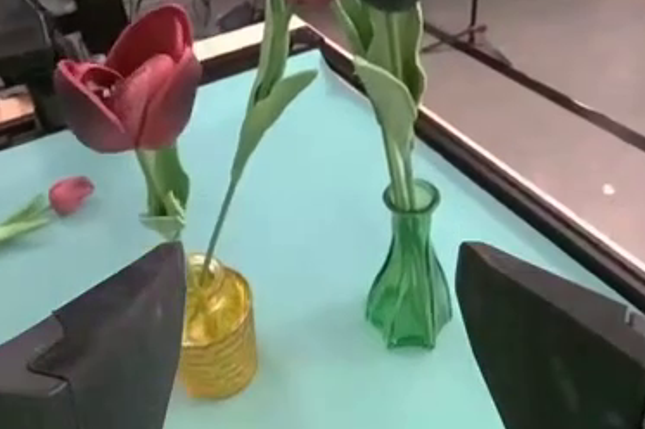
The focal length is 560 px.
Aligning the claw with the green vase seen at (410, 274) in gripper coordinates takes 8.0cm right and 15.0cm down.
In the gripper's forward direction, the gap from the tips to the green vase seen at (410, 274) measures 24.6cm.
